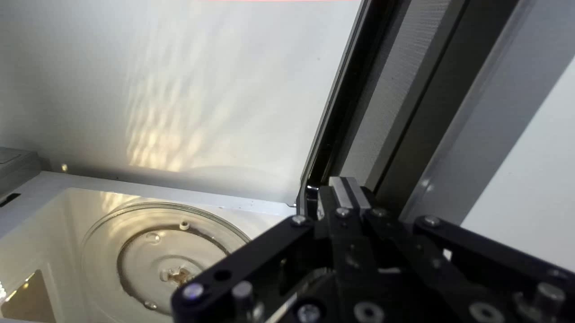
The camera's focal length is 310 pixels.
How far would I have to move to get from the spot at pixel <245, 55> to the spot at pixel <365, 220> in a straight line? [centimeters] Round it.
about 28 centimeters
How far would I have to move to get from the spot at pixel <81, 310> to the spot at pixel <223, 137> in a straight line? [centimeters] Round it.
about 34 centimeters
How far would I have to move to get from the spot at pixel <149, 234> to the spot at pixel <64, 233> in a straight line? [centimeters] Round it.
about 10 centimeters
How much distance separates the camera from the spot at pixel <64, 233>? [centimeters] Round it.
about 39 centimeters
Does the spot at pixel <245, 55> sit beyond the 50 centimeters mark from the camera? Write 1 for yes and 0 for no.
0
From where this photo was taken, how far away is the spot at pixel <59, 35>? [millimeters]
about 349 millimeters
